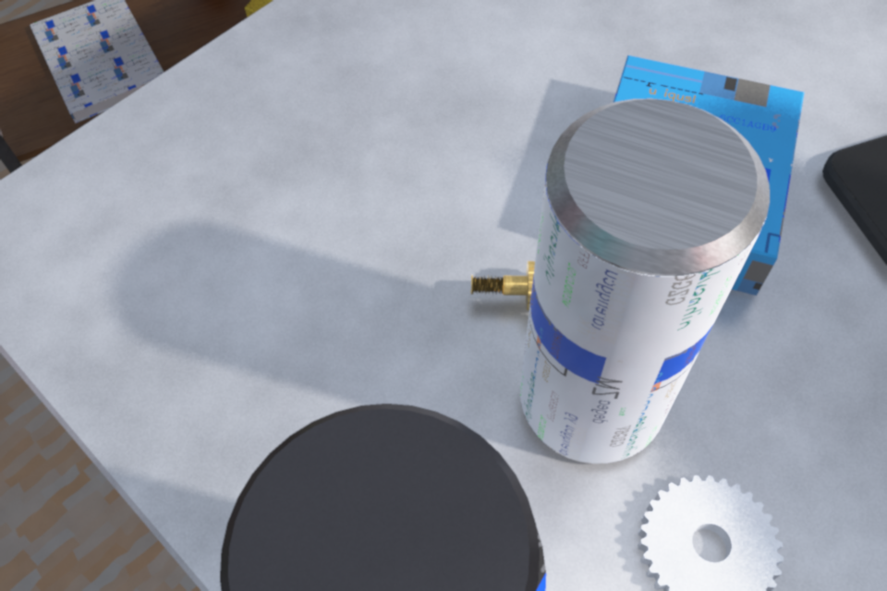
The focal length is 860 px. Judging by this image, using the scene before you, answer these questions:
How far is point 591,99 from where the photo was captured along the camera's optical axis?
0.39m

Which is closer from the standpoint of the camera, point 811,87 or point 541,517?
point 541,517

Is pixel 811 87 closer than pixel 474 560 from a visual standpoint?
No

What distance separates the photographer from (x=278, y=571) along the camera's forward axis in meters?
0.16

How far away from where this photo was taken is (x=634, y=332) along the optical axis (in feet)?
0.72

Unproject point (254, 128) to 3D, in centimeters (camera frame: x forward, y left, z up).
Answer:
(39.0, 8.6, 7.5)

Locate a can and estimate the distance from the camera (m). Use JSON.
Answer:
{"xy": [632, 269], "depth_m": 0.195}

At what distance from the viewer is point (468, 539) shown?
15.9 centimetres

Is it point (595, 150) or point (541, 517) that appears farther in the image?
point (541, 517)

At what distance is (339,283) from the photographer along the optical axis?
0.35 m

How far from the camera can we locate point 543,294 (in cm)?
23.5

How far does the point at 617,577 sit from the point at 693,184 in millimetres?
147

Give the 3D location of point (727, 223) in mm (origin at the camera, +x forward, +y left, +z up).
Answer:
(195, -64, 16)

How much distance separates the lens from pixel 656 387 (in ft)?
0.82

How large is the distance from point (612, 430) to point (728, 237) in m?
0.10

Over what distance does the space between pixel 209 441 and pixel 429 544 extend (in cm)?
17.6

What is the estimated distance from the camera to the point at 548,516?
11.71 inches

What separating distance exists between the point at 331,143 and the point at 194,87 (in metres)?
0.08
